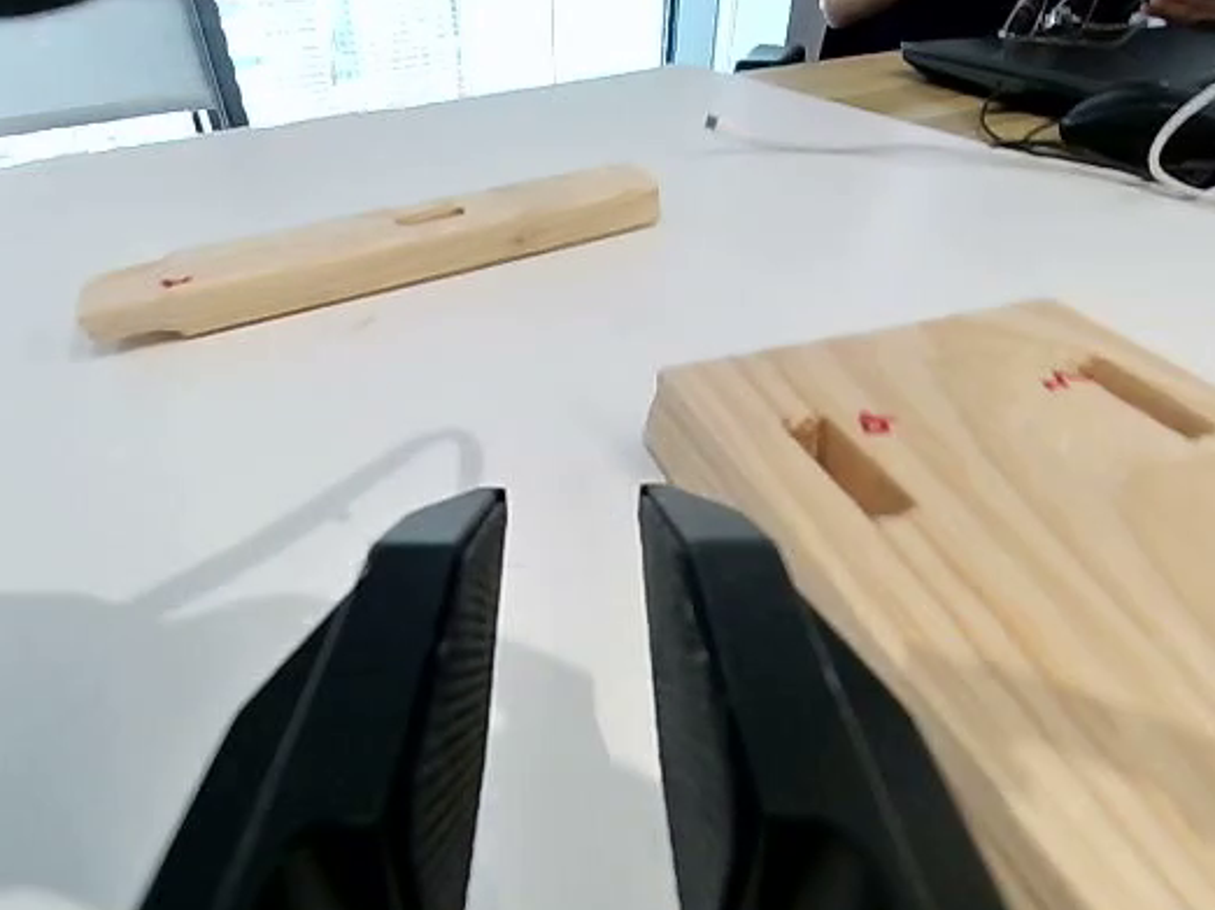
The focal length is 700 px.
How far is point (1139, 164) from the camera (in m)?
0.42
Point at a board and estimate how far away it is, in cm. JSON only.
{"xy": [229, 285], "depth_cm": 26.3}
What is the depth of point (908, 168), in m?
0.41
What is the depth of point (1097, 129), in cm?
44.0
